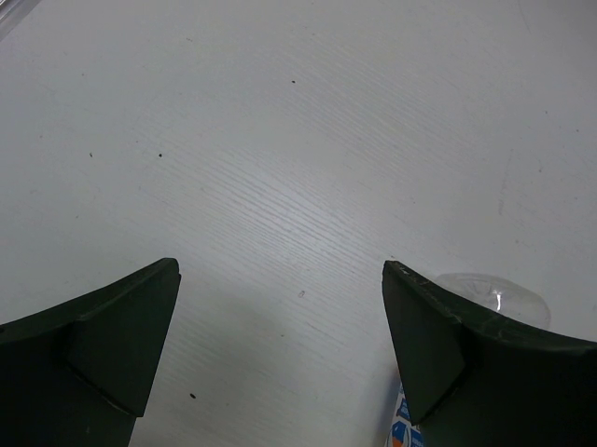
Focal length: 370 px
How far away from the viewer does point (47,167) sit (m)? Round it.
About 0.23 meters
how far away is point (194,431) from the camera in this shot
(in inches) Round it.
About 9 inches
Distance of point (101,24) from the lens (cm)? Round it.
About 25 centimeters
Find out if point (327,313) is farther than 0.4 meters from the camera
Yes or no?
No
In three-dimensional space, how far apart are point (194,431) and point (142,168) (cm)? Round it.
About 17 centimeters
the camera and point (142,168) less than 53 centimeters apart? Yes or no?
Yes
